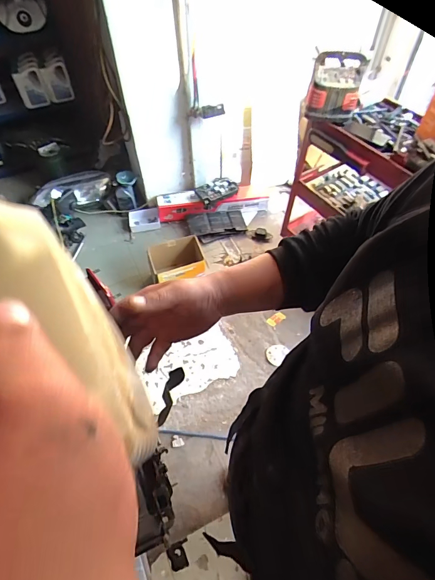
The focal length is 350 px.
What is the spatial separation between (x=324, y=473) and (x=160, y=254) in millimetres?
1691

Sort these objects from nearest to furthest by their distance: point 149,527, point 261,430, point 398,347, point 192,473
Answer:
1. point 398,347
2. point 261,430
3. point 149,527
4. point 192,473

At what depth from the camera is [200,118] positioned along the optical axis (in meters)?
1.87

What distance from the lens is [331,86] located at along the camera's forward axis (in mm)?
1331

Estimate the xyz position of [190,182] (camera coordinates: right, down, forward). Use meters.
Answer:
(-0.164, -0.663, 2.187)

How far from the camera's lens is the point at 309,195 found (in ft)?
5.59

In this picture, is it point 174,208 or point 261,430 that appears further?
point 174,208

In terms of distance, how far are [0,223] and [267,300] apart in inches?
14.26

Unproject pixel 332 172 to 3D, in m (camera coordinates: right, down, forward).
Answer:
(0.569, -0.581, 1.752)

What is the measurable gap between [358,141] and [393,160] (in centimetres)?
18.2

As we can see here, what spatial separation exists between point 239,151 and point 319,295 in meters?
1.92

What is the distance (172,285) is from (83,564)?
361 mm

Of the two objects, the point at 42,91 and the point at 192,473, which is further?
the point at 42,91

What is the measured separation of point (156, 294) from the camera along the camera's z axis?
428 mm

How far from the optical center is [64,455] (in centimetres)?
10.0

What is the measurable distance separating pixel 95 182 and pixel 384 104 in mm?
1616

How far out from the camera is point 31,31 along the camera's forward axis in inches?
74.04

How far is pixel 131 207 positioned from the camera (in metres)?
2.18

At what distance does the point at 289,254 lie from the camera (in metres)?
0.50

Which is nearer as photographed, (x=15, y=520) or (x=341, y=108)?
(x=15, y=520)

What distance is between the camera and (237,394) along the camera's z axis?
158.2cm

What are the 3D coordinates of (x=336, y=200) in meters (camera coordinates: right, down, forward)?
(0.560, -0.422, 1.661)

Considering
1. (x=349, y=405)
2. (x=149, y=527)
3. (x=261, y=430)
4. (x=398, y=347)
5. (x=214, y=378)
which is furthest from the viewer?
(x=214, y=378)
